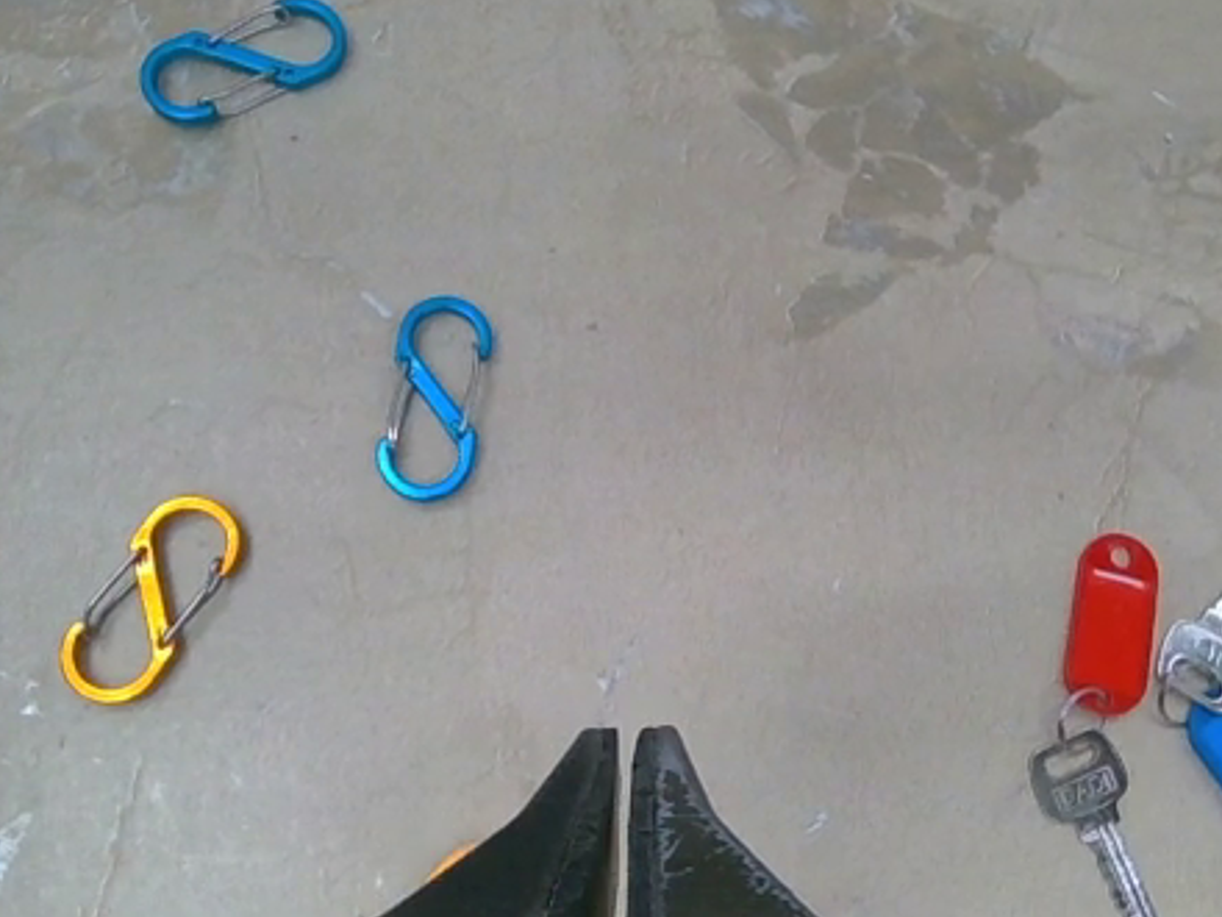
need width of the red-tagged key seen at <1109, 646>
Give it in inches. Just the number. 0.9
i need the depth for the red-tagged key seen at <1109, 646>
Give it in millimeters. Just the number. 280
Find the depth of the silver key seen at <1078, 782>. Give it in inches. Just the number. 10.8
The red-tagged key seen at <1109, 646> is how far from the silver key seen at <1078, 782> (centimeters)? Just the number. 3.6
